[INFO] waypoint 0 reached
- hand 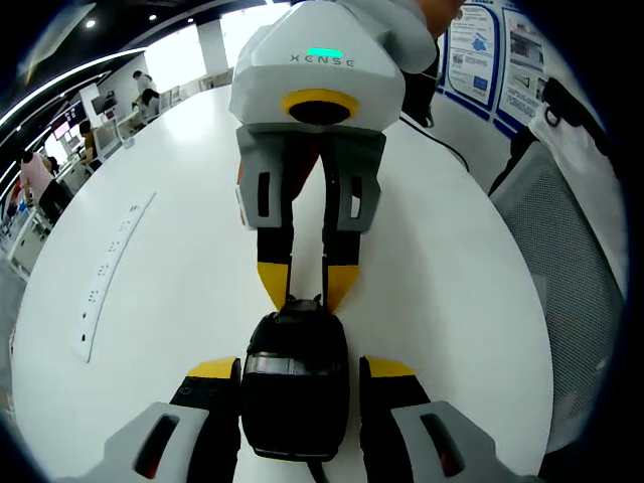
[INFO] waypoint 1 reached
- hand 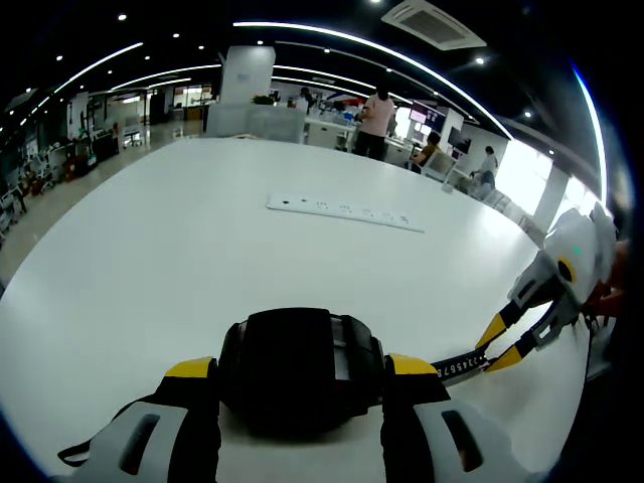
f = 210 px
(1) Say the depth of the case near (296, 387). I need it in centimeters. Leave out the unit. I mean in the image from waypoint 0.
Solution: 6.4
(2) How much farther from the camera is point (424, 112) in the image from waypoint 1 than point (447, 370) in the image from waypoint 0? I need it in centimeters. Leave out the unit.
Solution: 265.5
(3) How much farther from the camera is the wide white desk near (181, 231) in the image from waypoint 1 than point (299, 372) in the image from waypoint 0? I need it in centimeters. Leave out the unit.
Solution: 16.8
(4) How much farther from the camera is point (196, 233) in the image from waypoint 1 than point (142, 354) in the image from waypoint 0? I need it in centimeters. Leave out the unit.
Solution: 9.4
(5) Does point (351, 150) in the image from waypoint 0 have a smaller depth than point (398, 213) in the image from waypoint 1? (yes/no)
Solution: yes
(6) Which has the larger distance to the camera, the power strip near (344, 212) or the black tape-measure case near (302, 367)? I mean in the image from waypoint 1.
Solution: power strip
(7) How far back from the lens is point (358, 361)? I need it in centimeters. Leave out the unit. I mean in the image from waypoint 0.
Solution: 14.5
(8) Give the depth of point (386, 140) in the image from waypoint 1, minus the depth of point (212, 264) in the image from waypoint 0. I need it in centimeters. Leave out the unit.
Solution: 274.9
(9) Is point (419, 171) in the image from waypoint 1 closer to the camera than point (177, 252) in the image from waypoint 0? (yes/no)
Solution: no
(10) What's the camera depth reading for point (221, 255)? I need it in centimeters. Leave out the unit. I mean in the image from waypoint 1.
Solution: 22.0
